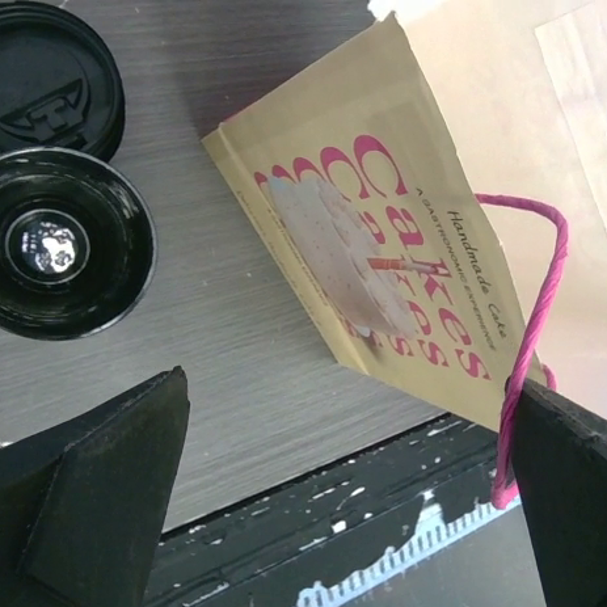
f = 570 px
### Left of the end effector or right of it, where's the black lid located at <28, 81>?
left

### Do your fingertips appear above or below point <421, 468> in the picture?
above

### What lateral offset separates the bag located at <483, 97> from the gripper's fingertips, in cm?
7.1 centimeters to the right

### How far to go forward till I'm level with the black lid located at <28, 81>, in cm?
22.3 centimeters

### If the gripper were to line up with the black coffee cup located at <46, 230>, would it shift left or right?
left

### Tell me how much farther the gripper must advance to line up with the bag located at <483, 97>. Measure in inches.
7.9 inches

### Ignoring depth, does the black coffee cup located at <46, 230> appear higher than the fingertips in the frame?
yes

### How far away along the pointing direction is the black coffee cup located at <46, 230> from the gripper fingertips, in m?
0.173 meters

